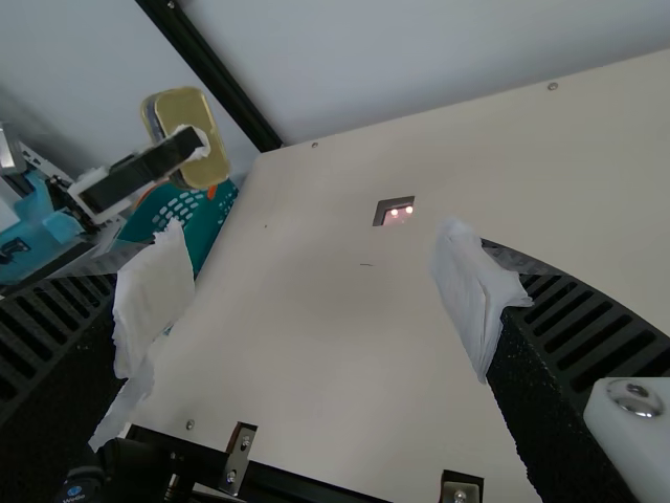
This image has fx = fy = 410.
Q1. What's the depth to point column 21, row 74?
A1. ~39.3 inches.

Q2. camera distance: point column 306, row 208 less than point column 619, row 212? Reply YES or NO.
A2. NO.

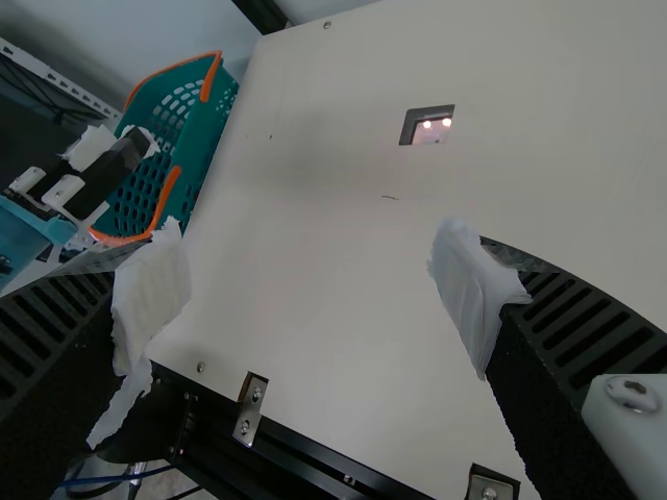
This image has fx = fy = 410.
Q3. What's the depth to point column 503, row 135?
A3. ~17.0 inches.

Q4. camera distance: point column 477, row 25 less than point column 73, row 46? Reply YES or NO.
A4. YES.

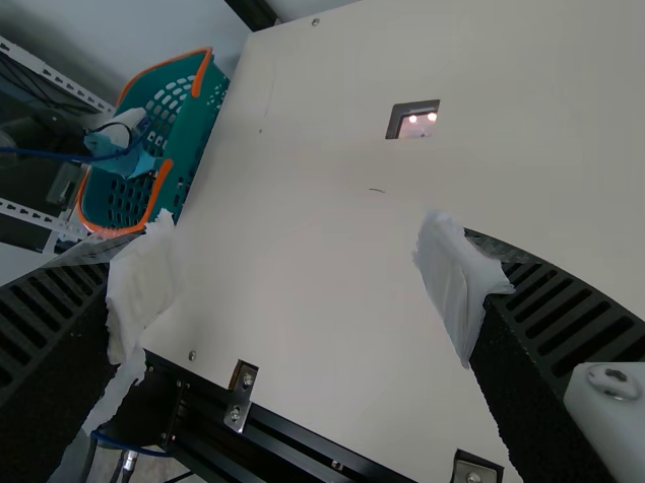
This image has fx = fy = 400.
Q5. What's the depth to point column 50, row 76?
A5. ~41.1 inches.

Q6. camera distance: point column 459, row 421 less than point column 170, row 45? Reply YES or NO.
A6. YES.

